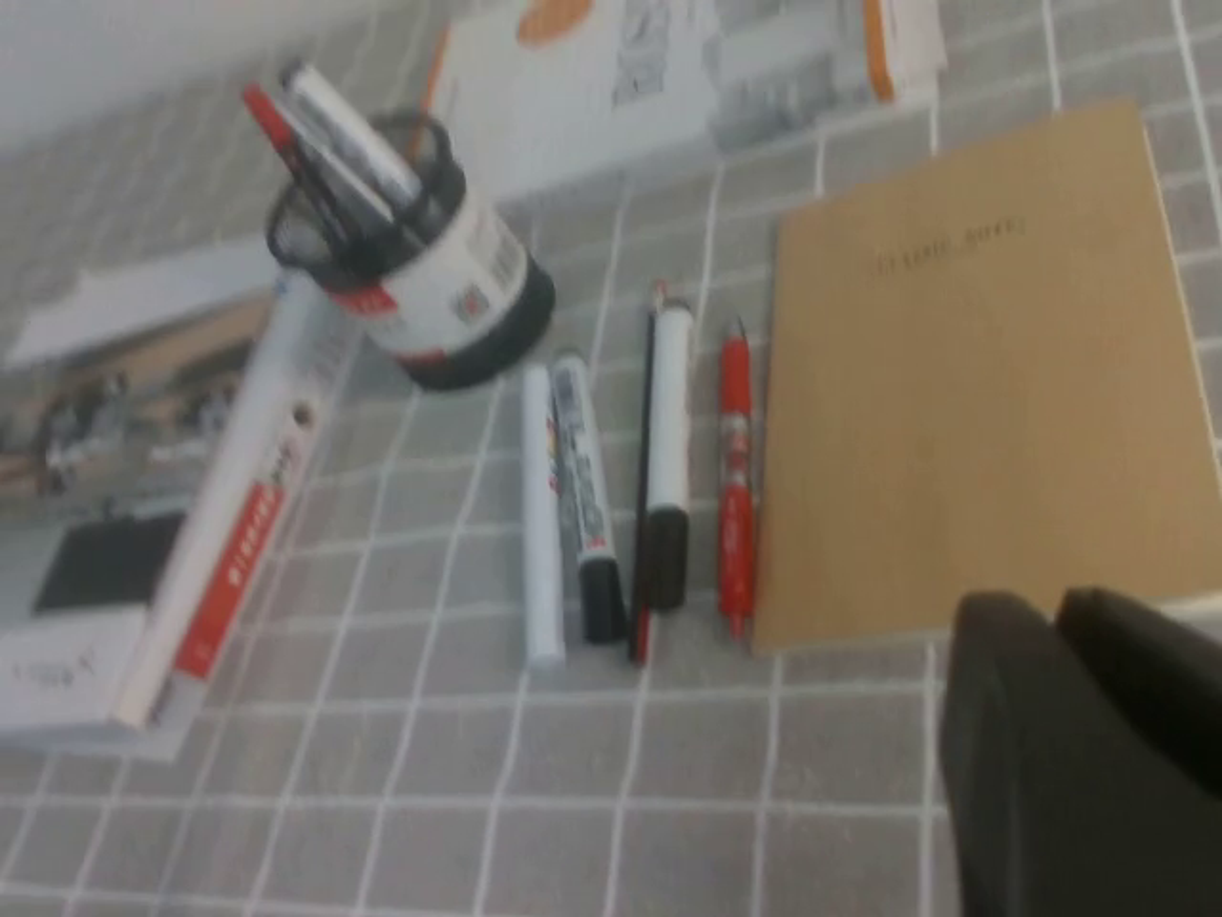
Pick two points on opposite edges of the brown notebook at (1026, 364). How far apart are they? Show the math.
Real size ≈ 13.9 cm
Edges: (767, 399), (1191, 343)
Size in pixels = √((1191 − 767)² + (399 − 343)²) = 428 px
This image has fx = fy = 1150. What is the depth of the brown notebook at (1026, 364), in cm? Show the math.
Distance = focal length × real size ÷ size in pixels = 1150 × 13.9 ÷ 428 = 37.3 cm
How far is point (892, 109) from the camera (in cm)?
49.5
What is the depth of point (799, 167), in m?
0.51
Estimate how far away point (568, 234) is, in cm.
55.9
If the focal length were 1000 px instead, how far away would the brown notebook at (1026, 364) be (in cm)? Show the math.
Distance = focal length × real size ÷ size in pixels = 1000 × 13.9 ÷ 428 = 32.5 cm
